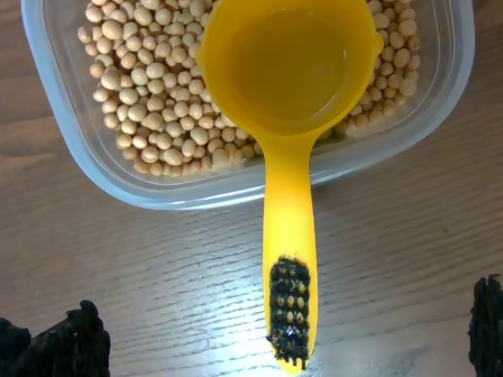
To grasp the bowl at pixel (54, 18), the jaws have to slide left.
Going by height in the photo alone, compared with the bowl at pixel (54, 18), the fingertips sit lower.
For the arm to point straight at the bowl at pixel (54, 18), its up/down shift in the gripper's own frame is 7.7 centimetres up.
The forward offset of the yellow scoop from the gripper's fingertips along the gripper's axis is 8.5 centimetres.
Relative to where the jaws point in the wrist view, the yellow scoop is 6.5 centimetres up.
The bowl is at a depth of 13.7 centimetres.
